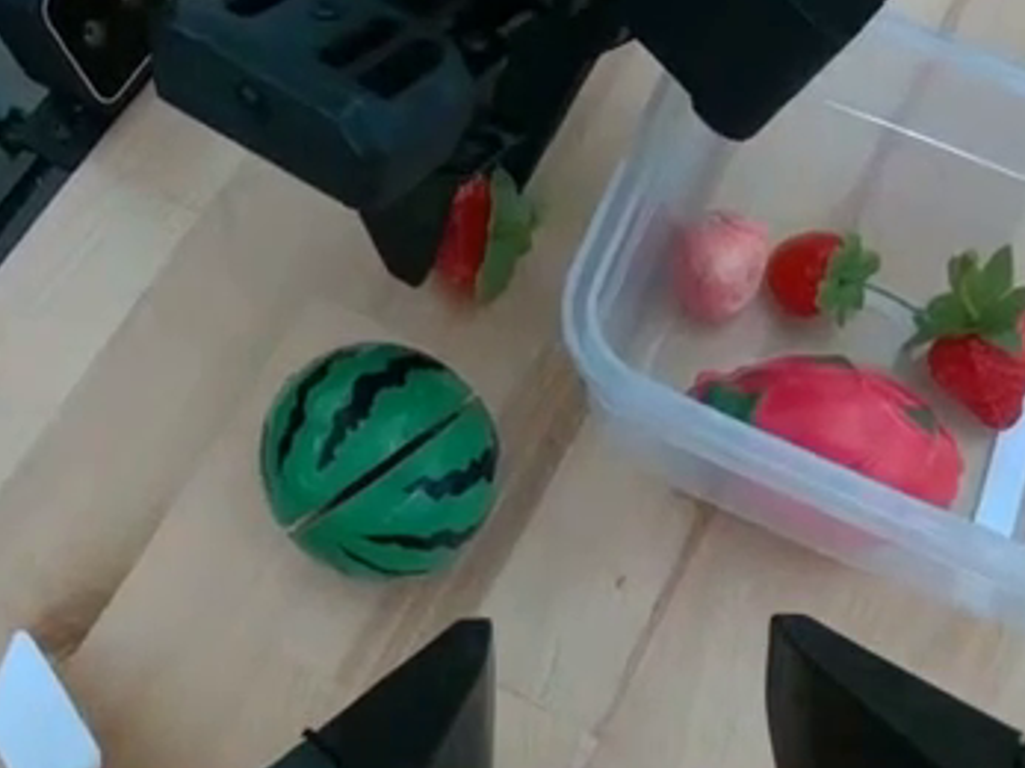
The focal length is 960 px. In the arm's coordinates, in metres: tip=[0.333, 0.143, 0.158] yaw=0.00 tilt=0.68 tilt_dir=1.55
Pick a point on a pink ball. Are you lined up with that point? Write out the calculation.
Pink ball: at (716, 261)
Where the gripper would land if lowered vertically: (564, 744)
Error right in the picture: about 0.045 m
Error up in the picture: about 0.138 m
Picture right, in the arm's axes = (cos(yaw), sin(yaw)) = (cos(0.00), sin(0.00)) = (1.000, 0.000)
Picture up, in the arm's axes = (-sin(yaw), cos(yaw)) = (0.000, 1.000)
Move = error right * picture right + error up * picture up = 0.045 * (1.000, 0.000) + 0.138 * (0.000, 1.000) = (0.045, 0.138) m
New position = tip + move = (0.333, 0.143) + (0.045, 0.138) = (0.378, 0.281) m
Distance to move = sqrt(0.045^2 + 0.138^2) = 0.145 m
Lined up (within 0.02 m)? 0.145 >= 0.02, so no
